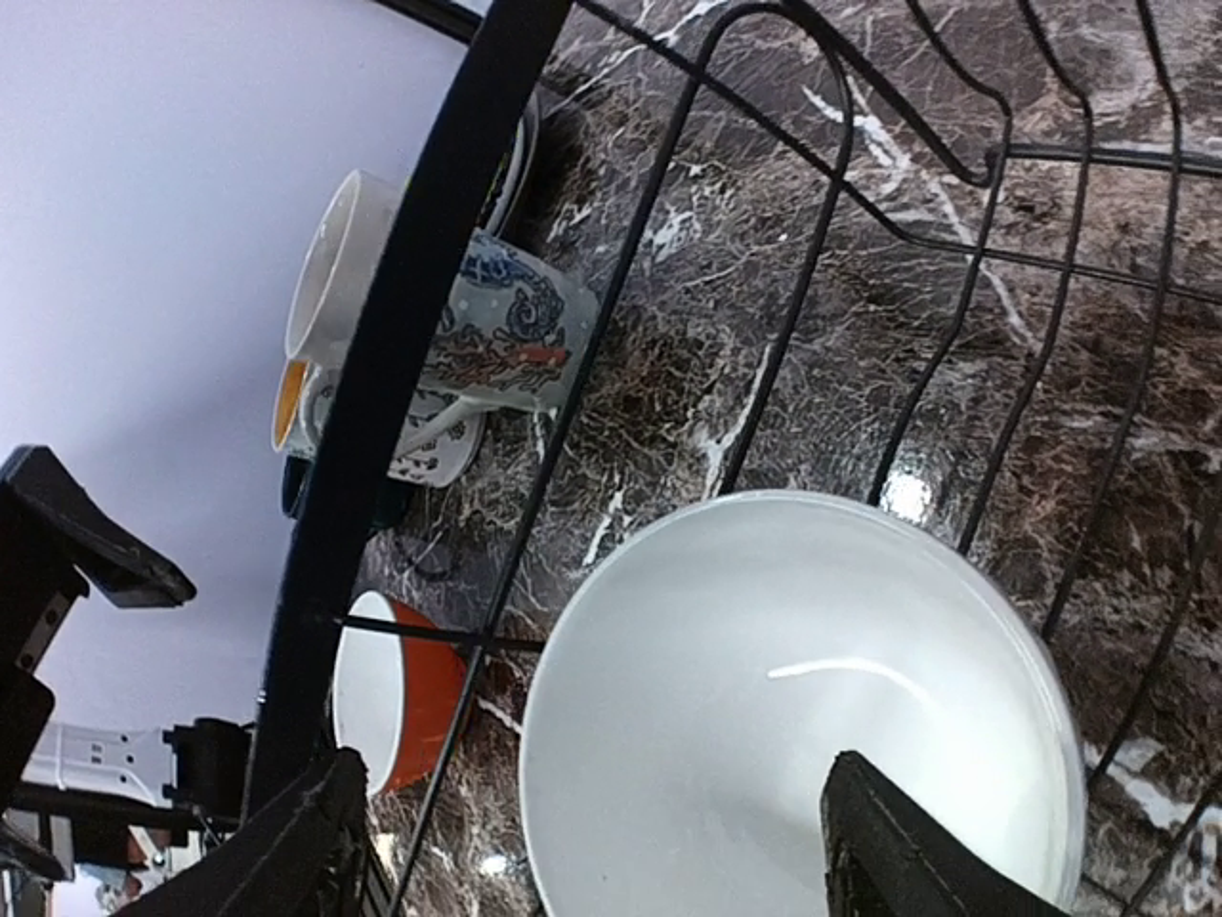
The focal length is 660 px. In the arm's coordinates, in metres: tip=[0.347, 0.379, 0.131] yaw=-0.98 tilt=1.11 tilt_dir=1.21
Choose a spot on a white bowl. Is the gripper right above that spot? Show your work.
White bowl: at (770, 631)
Going straight down, the gripper lands at: (900, 732)
Gap right in the picture ≈ 0.002 m
Gap up in the picture ≈ 0.028 m
Picture right, in the arm's axes = (cos(yaw), sin(yaw)) = (cos(-0.98), sin(-0.98)) = (0.557, -0.830)
Picture up, in the arm's axes = (-sin(yaw), cos(yaw)) = (0.830, 0.557)
Move = gap right · picture right + gap up · picture up = 0.002 · (0.557, -0.830) + 0.028 · (0.830, 0.557) = (0.024, 0.014) m
Target = tip + move = (0.347, 0.379) + (0.024, 0.014) = (0.371, 0.393) m
Length of the move = √(0.024² + 0.014²) = 0.028 m
Lined up (within 0.02 m)? 0.028 ≥ 0.02, so no
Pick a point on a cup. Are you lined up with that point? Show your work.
Cup: at (510, 339)
Going straight down, the gripper lands at: (900, 732)
Gap right in the picture ≈ -0.138 m
Gap up in the picture ≈ 0.172 m
Picture right, in the arm's axes = (cos(yaw), sin(yaw)) = (cos(-0.98), sin(-0.98)) = (0.557, -0.830)
Picture up, in the arm's axes = (-sin(yaw), cos(yaw)) = (0.830, 0.557)
Move = gap right · picture right + gap up · picture up = -0.138 · (0.557, -0.830) + 0.172 · (0.830, 0.557) = (0.066, 0.210) m
Target = tip + move = (0.347, 0.379) + (0.066, 0.210) = (0.413, 0.589) m
Length of the move = √(0.066² + 0.210²) = 0.220 m
Lined up (within 0.02 m)? 0.220 ≥ 0.02, so no
